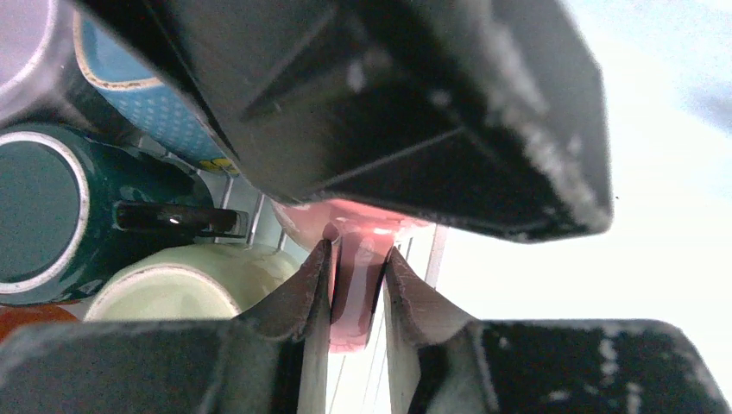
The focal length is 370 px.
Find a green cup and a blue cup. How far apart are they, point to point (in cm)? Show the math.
Green cup: at (103, 206), depth: about 15.5 cm
Blue cup: at (146, 101), depth: about 14.1 cm
Difference across the image: about 4.8 cm
Depth difference = 15.5 - 14.1 = 1.4 cm
Straight-line distance = sqrt(difference across the image^2 + depth difference^2) = sqrt(4.8^2 + 1.4^2) = 5.0 cm
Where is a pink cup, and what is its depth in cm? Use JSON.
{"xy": [367, 228], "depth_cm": 11.5}
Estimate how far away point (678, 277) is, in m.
0.256
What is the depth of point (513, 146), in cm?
4.2
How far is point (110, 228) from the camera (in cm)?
15.7
